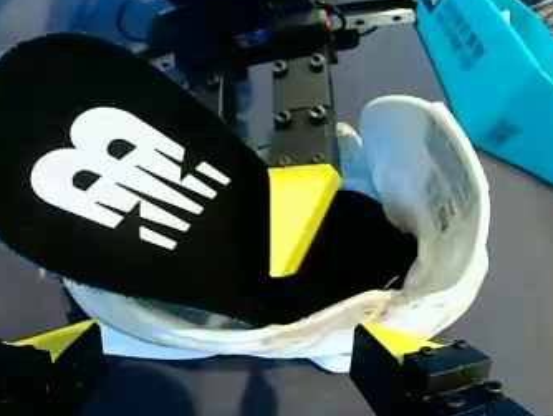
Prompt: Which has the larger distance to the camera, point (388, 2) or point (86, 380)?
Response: point (388, 2)

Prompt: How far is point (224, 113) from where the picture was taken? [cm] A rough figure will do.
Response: 13 centimetres

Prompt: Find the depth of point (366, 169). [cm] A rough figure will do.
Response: 16 centimetres

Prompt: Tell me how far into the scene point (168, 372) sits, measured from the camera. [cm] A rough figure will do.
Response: 18 centimetres

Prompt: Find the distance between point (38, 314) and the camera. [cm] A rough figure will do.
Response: 17 centimetres

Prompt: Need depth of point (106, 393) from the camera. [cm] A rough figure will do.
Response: 17 centimetres

